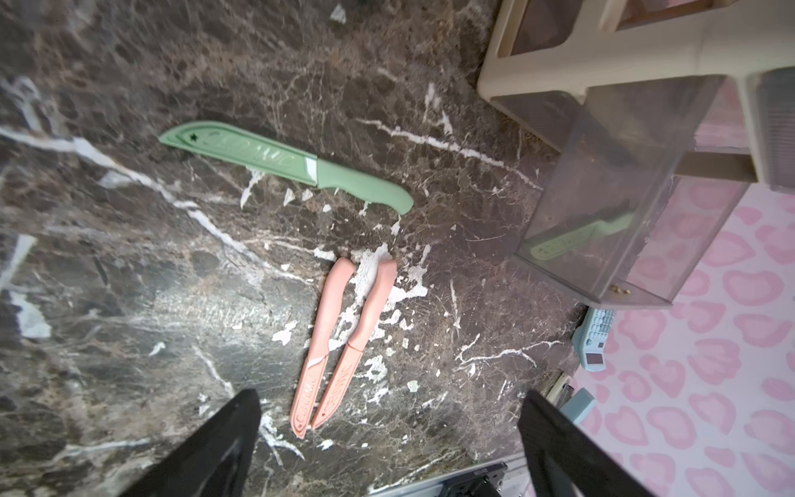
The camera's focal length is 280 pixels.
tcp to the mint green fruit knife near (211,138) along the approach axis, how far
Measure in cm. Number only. 10.5
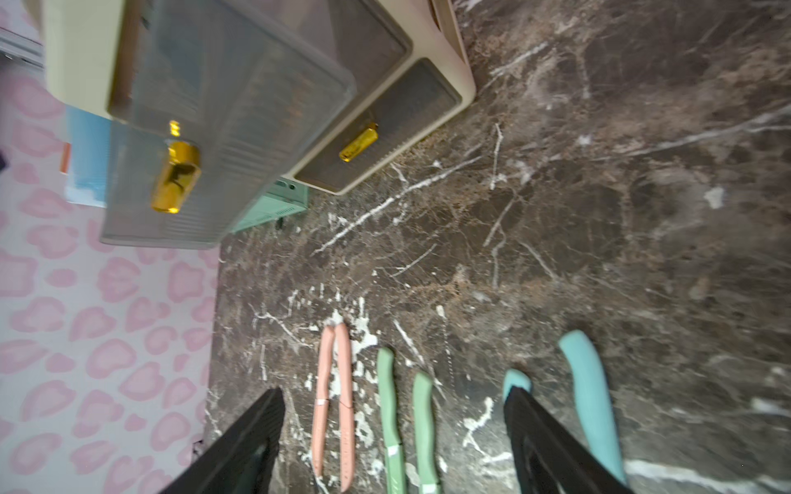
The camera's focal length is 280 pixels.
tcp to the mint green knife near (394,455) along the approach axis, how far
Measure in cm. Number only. 9.6
